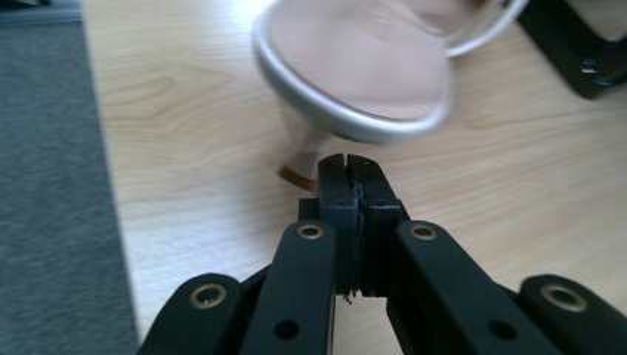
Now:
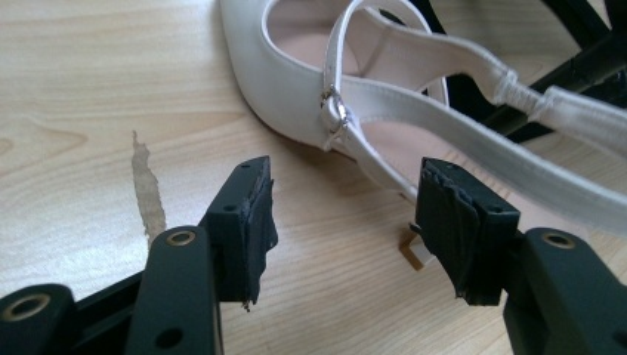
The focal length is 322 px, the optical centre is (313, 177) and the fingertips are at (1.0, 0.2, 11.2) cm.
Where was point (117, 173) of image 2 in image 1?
[265, 106]
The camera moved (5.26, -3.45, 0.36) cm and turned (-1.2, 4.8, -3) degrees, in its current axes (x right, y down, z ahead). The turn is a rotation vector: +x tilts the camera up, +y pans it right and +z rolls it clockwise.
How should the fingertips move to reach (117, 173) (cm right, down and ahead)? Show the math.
Same point in image 1: (265, 106)
Lens distortion: small
Without the rotation = (265, 106) rotated by (1.2, -4.8, 3) degrees = (241, 95)
Shift in x = 241 - 117 = 124 px
Pixels from centre = 241 - 313 = -72 px
Depth = (focal length × move right - pixels from centre × move ahead) / shift = (322 × 5.26 - (-72) × 0.36) / 124 = (1693.72 - (-25.92)) / 124 = 1719.64 / 124 = 13.9 cm
Right of the camera = (x - centre x) × depth / focal length = (117 - 313) × 13.9 / 322 = -8.5 cm
Down from the camera = (y - centre y) × depth / focal length = (173 - 177) × 13.9 / 322 = -0.2 cm
From the fingertips = (right, down, depth) - fingertips = (-8.5, -0.2, 13.9) - (1.0, 0.2, 11.2) = (-9.5, -0.4, 2.7) cm
Between the fingers? no
